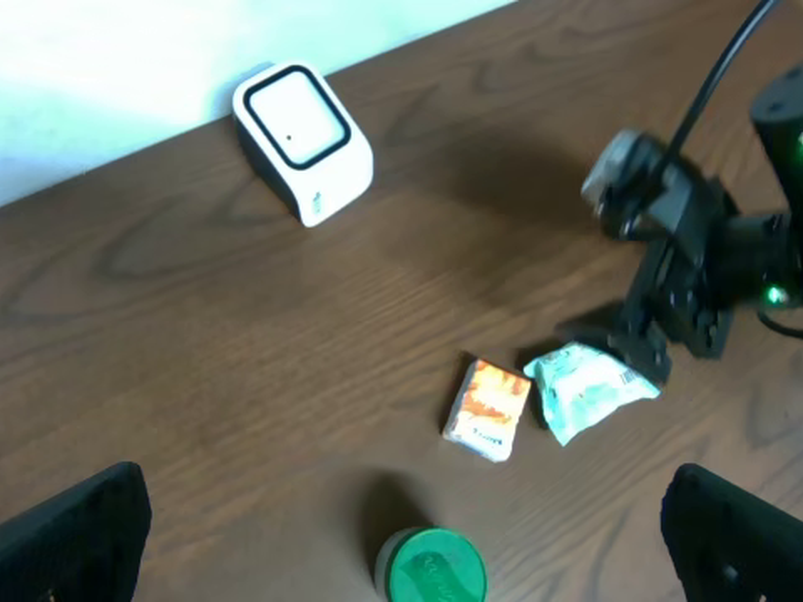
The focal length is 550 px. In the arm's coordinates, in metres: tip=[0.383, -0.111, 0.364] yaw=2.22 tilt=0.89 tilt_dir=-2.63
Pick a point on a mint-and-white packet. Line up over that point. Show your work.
Mint-and-white packet: pixel (588, 385)
Going straight down, the gripper lands at: (323, 531)
Offset right in the image ≈ 0.227 m
Offset up in the image ≈ 0.124 m
Image right, in the arm's axes = (cos(yaw), sin(yaw)) = (cos(2.22), sin(2.22)) = (-0.605, 0.797)
Image up, in the arm's axes = (-sin(yaw), cos(yaw)) = (-0.797, -0.605)
Move = offset right × image right + offset up × image up = 0.227 × (-0.605, 0.797) + 0.124 × (-0.797, -0.605) = (-0.236, 0.106) m
New position = tip + move = (0.383, -0.111) + (-0.236, 0.106) = (0.147, -0.005) m
Length of the move = √((-0.236)² + 0.106²) = 0.259 m
Lined up before the move (within 0.02 m)? 0.259 ≥ 0.02, so no
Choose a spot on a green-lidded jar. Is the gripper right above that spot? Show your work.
Green-lidded jar: pixel (434, 567)
Going straight down, the gripper lands at: (323, 531)
Offset right in the image ≈ 0.071 m
Offset up in the image ≈ -0.022 m
Image right, in the arm's axes = (cos(yaw), sin(yaw)) = (cos(2.22), sin(2.22)) = (-0.605, 0.797)
Image up, in the arm's axes = (-sin(yaw), cos(yaw)) = (-0.797, -0.605)
Move = offset right × image right + offset up × image up = 0.071 × (-0.605, 0.797) + (-0.022) × (-0.797, -0.605) = (-0.025, 0.070) m
New position = tip + move = (0.383, -0.111) + (-0.025, 0.070) = (0.358, -0.041) m
Length of the move = √((-0.025)² + 0.070²) = 0.074 m
Lined up (within 0.02 m)? 0.074 ≥ 0.02, so no
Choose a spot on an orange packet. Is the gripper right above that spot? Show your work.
Orange packet: pixel (487, 407)
Going straight down, the gripper lands at: (323, 531)
Offset right in the image ≈ 0.130 m
Offset up in the image ≈ 0.098 m
Image right, in the arm's axes = (cos(yaw), sin(yaw)) = (cos(2.22), sin(2.22)) = (-0.605, 0.797)
Image up, in the arm's axes = (-sin(yaw), cos(yaw)) = (-0.797, -0.605)
Move = offset right × image right + offset up × image up = 0.130 × (-0.605, 0.797) + 0.098 × (-0.797, -0.605) = (-0.157, 0.044) m
New position = tip + move = (0.383, -0.111) + (-0.157, 0.044) = (0.226, -0.067) m
Length of the move = √((-0.157)² + 0.044²) = 0.163 m
Lined up (within 0.02 m)? 0.163 ≥ 0.02, so no
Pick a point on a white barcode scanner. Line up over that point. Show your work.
White barcode scanner: pixel (301, 137)
Going straight down, the gripper lands at: (323, 531)
Offset right in the image ≈ -0.042 m
Offset up in the image ≈ 0.320 m
Image right, in the arm's axes = (cos(yaw), sin(yaw)) = (cos(2.22), sin(2.22)) = (-0.605, 0.797)
Image up, in the arm's axes = (-sin(yaw), cos(yaw)) = (-0.797, -0.605)
Move = offset right × image right + offset up × image up = -0.042 × (-0.605, 0.797) + 0.320 × (-0.797, -0.605) = (-0.230, -0.227) m
New position = tip + move = (0.383, -0.111) + (-0.230, -0.227) = (0.153, -0.338) m
Length of the move = √((-0.230)² + (-0.227)²) = 0.323 m
Lined up before the move (within 0.02 m)? 0.323 ≥ 0.02, so no
